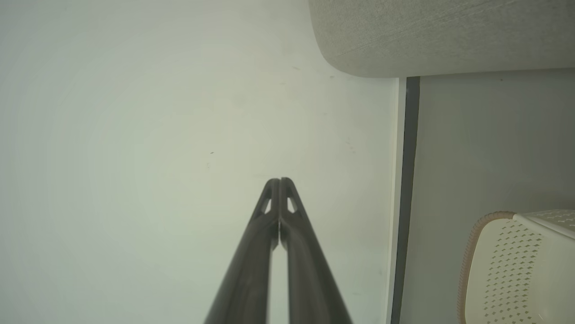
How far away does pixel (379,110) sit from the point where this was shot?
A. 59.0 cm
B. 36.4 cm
A. 59.0 cm
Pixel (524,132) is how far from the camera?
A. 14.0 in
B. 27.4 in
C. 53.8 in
A. 14.0 in
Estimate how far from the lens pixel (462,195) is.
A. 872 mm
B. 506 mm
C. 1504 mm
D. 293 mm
B. 506 mm
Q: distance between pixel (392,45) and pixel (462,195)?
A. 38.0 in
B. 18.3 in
B. 18.3 in
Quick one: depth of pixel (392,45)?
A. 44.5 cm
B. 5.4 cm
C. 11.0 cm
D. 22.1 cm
D. 22.1 cm
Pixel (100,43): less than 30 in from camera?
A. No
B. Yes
B. Yes
